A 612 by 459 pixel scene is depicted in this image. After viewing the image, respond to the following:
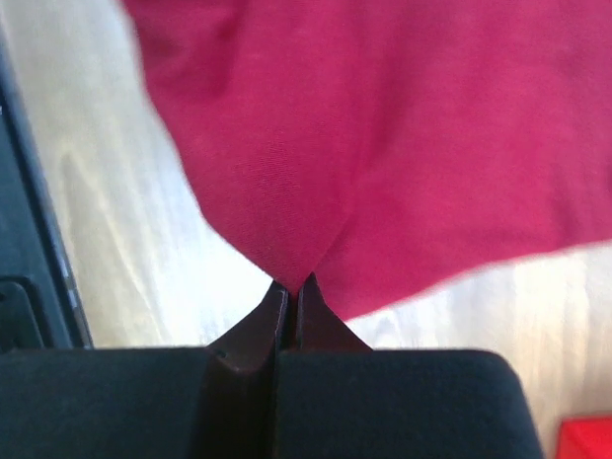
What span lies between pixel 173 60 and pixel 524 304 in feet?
0.80

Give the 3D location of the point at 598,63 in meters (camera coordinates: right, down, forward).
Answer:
(0.141, -0.080, 0.183)

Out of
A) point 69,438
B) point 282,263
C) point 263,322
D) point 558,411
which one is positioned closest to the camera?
point 69,438

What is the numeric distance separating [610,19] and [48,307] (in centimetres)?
34.8

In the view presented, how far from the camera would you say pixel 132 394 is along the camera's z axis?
0.03 meters

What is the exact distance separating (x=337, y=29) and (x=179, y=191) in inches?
4.72

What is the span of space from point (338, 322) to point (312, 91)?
0.12 m

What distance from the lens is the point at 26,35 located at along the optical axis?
199 millimetres

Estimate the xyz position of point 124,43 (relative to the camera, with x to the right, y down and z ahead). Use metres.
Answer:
(-0.093, -0.095, 0.199)

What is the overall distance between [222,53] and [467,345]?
0.738 feet

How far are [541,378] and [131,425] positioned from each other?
29.8cm

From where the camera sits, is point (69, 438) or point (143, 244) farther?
point (143, 244)

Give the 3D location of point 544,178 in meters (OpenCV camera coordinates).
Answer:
(0.124, -0.027, 0.197)

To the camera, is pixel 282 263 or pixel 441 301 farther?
pixel 441 301

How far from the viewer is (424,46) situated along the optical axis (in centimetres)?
17.9

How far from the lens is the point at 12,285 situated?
23.6 cm

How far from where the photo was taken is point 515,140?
0.19 m

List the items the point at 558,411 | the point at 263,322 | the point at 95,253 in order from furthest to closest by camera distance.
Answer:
1. the point at 558,411
2. the point at 95,253
3. the point at 263,322

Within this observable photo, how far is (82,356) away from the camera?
3.5cm

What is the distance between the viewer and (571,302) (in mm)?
240

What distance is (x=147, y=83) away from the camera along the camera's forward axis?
185 millimetres

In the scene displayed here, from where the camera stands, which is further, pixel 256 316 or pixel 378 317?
pixel 378 317

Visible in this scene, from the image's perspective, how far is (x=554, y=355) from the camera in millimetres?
252
